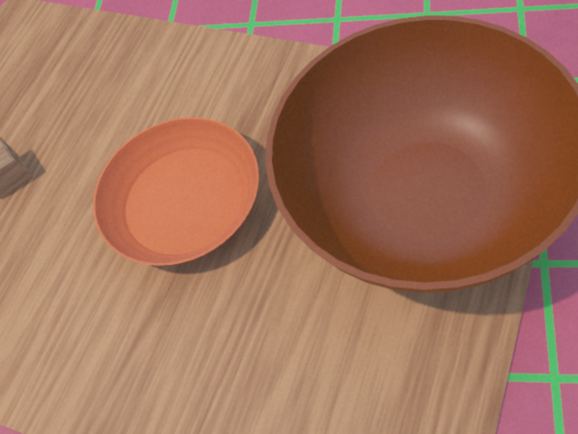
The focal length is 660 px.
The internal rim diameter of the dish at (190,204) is 0.086 meters.
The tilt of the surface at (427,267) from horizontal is 38 deg.
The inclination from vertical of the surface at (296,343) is 90 deg.
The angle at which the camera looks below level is 59 deg.
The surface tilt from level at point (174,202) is 0 deg.
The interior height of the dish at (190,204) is 0.013 meters.
